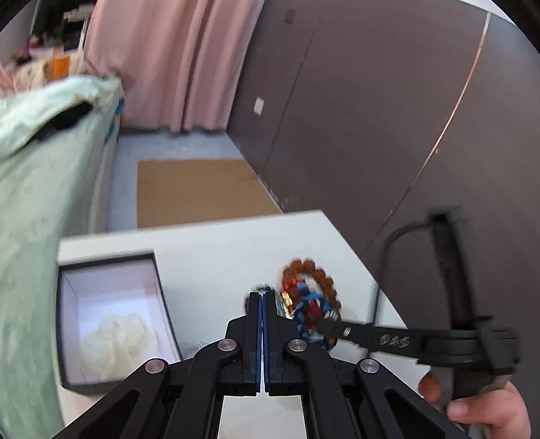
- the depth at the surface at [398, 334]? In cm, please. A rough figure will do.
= 11
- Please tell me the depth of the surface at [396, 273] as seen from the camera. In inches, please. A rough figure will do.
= 25
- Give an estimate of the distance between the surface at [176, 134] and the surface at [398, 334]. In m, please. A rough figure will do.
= 1.74
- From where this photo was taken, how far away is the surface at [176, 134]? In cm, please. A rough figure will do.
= 152
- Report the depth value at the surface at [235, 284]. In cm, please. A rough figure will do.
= 27
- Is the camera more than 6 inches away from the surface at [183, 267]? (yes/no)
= yes
